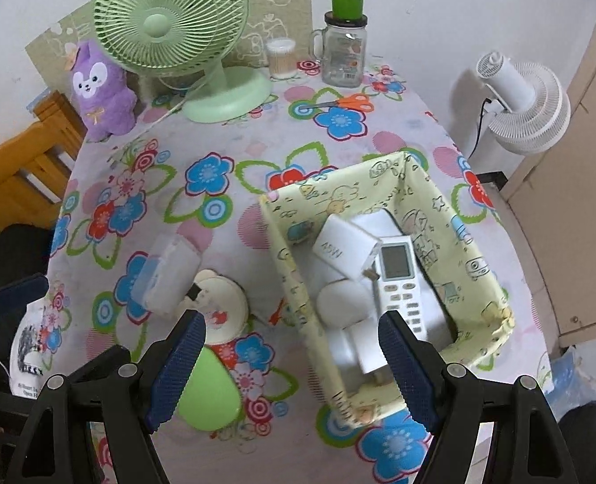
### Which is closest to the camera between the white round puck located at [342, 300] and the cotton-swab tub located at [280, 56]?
the white round puck

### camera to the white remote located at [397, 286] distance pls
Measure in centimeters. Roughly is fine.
25 centimetres

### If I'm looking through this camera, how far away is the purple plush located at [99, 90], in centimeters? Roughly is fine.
35 centimetres

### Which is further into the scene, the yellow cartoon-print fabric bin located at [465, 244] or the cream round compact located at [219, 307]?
the cream round compact

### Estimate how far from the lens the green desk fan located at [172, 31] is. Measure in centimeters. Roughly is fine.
23 centimetres

